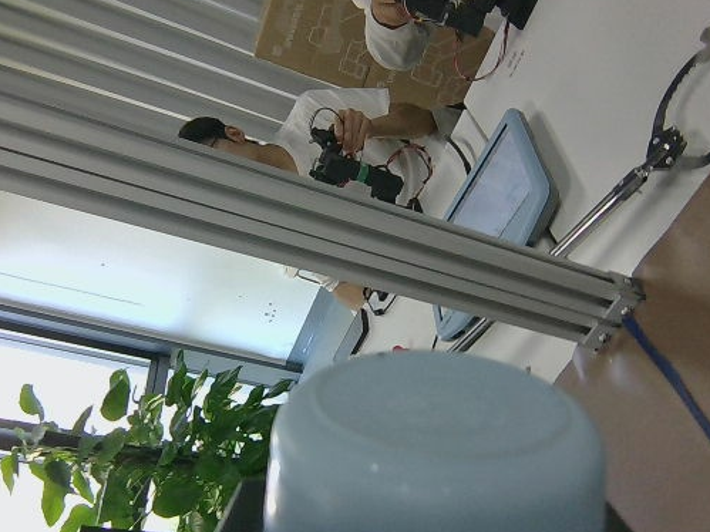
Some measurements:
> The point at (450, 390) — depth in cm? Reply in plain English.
I'd say 12.3 centimeters.
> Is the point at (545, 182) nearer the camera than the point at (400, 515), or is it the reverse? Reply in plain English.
I'd say the point at (400, 515).
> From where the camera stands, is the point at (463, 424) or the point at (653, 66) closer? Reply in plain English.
The point at (463, 424), by the look of it.
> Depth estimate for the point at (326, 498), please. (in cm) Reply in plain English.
Roughly 10.1 centimeters.
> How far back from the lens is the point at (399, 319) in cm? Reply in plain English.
120.9 centimeters from the camera.
